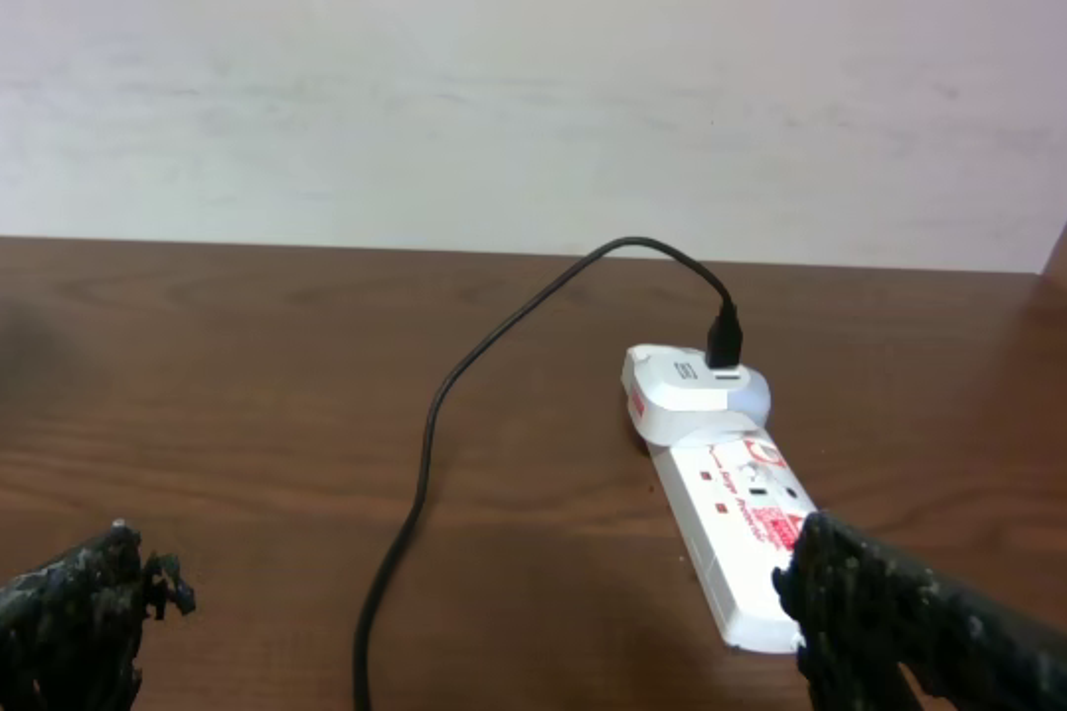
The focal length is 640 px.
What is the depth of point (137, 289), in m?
0.544
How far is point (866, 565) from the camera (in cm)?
7.8
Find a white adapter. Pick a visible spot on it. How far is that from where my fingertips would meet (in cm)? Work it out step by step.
Where the fingertips would meet: at (450, 587), depth ≈ 9.5 cm
White adapter: at (741, 504), depth ≈ 30.8 cm
Ahead = object depth − fingertip depth = 30.8 − 9.5 = 21.3 cm
Right of the fingertips ≈ 14.0 cm
Down from the fingertips ≈ 3.9 cm
Straight-line distance = √(ahead² + right² + down²) = √(21.3² + 14.0² + 3.9²) = 25.8 cm
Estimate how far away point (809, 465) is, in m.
0.374
